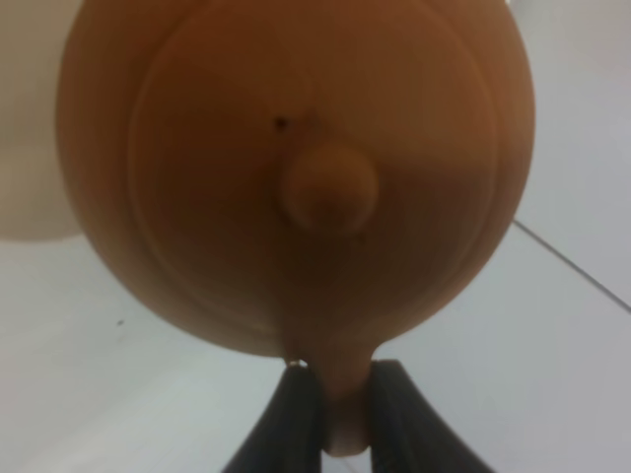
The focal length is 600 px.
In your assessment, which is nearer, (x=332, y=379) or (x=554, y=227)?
(x=332, y=379)

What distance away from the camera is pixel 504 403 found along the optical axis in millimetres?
530

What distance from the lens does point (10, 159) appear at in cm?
19.0

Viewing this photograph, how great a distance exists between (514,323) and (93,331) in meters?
0.346

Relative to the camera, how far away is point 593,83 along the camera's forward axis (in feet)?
1.336

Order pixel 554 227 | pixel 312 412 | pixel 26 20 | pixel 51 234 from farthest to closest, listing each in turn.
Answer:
pixel 554 227, pixel 51 234, pixel 26 20, pixel 312 412

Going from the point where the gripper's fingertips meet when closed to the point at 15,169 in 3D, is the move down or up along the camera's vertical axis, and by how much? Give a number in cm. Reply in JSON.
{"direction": "up", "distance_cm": 5.2}

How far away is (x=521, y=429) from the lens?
1.721ft

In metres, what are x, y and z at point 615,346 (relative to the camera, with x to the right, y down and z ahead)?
(0.219, 0.080, 0.447)

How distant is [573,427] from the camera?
1.605 ft

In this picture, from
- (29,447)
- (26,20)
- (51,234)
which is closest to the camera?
(26,20)

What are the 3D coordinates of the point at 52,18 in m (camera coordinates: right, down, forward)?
(-0.075, -0.062, 0.171)

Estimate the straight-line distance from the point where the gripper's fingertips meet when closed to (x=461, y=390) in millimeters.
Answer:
471

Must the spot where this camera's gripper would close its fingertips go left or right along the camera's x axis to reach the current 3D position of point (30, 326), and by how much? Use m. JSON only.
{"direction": "left", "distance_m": 0.122}

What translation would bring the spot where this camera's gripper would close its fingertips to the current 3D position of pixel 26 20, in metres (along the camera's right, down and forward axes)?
(-0.082, -0.089, 0.045)

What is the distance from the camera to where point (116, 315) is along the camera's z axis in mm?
293

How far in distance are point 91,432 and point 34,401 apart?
73mm

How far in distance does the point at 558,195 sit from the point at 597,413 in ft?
0.571

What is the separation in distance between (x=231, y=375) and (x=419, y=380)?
0.697ft

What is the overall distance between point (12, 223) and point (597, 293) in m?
0.395

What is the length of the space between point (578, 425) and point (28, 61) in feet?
1.549

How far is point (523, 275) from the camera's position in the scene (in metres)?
0.486

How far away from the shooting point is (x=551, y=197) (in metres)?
0.451

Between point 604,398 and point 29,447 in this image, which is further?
point 604,398

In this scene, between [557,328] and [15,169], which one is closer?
[15,169]

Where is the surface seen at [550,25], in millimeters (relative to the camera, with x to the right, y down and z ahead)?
(159, -146, 415)

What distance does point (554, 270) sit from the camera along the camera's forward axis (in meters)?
0.466
